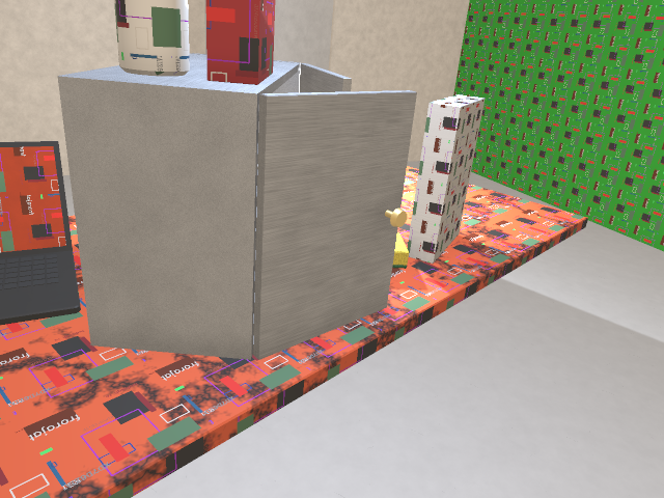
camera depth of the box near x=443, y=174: 95 centimetres
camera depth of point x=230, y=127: 57 centimetres
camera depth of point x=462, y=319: 245 centimetres
